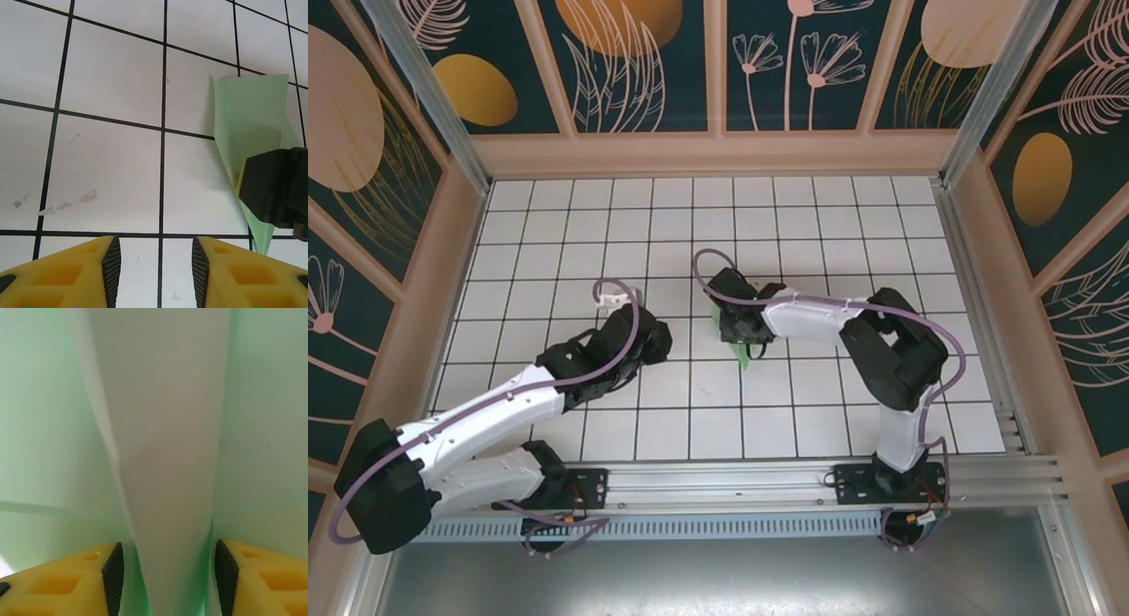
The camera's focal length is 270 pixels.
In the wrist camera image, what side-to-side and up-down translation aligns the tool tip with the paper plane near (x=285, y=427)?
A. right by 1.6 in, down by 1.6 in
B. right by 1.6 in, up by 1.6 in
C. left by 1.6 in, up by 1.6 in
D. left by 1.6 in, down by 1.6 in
B
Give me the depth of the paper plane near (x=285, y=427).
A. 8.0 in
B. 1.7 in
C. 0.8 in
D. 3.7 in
D
